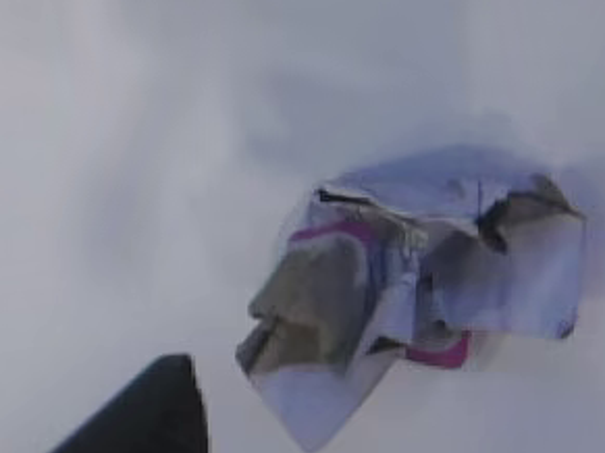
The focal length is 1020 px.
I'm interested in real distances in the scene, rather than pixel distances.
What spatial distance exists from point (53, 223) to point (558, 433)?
10.2 cm

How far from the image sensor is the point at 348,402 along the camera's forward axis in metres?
0.167

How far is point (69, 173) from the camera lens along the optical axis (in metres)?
0.199

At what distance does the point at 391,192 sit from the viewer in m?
0.164

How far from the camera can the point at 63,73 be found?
194mm

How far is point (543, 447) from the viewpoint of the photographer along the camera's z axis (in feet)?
0.606

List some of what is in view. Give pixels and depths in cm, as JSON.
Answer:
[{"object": "crumpled paper wad", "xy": [406, 291], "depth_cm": 15.6}]

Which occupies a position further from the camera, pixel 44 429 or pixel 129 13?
pixel 44 429

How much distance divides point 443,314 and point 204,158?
0.053 m

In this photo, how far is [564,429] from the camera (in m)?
0.183

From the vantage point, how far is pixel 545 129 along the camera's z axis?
170 mm

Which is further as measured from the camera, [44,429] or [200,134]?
[44,429]

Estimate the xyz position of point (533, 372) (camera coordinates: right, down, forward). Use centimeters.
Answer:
(4.1, 2.7, 18.2)

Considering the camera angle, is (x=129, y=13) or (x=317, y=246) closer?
(x=317, y=246)

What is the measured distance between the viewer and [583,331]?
177 millimetres

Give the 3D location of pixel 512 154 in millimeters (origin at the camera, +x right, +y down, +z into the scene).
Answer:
(36, -12, 173)
